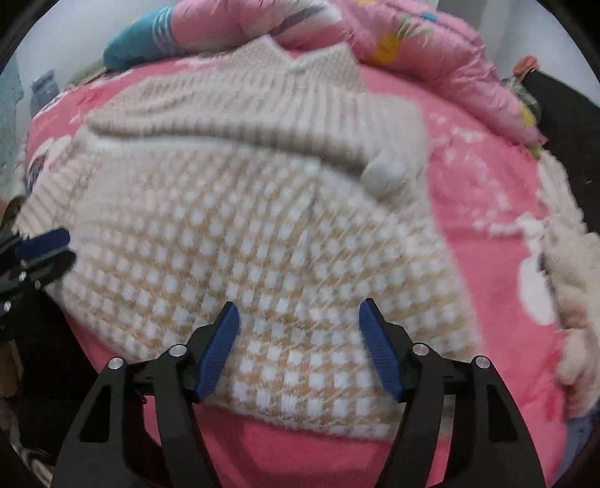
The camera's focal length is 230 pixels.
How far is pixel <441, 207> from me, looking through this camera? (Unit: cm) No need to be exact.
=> The z-distance from the camera to pixel <441, 207> is 19 cm.
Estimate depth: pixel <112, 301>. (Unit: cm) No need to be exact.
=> The distance between the camera and pixel <112, 301> comes out to 10 cm.
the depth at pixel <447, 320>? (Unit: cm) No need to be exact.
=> The z-distance from the camera to pixel <447, 320> is 9 cm.
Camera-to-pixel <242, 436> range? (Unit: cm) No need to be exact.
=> The range from the camera to pixel <242, 436> is 9 cm.
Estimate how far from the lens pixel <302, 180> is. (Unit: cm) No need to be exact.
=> Relative to the camera, pixel <302, 180> sits at a depth of 15 cm.
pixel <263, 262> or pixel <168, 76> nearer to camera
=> Comparing pixel <263, 262> with pixel <168, 76>, the nearer to the camera is pixel <263, 262>.
